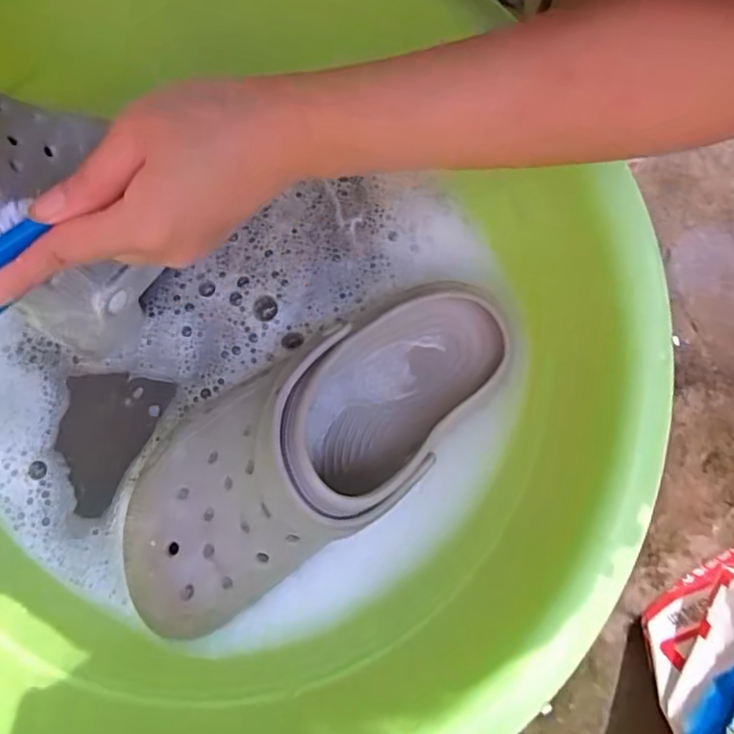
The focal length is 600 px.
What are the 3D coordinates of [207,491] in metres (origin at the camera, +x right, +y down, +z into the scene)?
(-0.095, 0.068, 0.359)

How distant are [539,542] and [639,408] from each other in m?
0.085

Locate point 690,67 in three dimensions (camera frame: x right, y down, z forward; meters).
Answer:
(0.109, -0.103, 0.199)

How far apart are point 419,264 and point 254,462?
0.171m

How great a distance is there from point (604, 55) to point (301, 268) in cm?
24.7

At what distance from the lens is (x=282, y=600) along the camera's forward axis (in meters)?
0.404

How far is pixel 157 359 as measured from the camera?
1.311 feet

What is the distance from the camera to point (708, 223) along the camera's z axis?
1.675 ft

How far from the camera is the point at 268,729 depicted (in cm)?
33.0

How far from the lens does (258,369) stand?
0.403 m

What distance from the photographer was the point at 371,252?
412 mm

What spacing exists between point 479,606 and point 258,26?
33.9 cm

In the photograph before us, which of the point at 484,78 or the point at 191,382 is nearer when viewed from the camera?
the point at 484,78

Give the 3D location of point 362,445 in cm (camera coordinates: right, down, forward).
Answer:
(-0.6, 4.5, 39.7)

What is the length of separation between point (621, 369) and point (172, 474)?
0.257 metres

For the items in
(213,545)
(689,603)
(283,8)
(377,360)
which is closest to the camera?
(283,8)

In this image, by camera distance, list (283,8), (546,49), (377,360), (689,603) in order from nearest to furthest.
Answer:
(546,49) → (283,8) → (377,360) → (689,603)

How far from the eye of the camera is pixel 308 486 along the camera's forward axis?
316 millimetres

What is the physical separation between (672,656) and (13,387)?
0.471 m

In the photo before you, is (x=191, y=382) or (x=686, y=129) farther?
(x=191, y=382)

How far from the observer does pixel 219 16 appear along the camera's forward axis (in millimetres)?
310

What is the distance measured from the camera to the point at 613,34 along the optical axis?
0.199 metres

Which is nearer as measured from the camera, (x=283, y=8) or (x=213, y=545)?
(x=283, y=8)
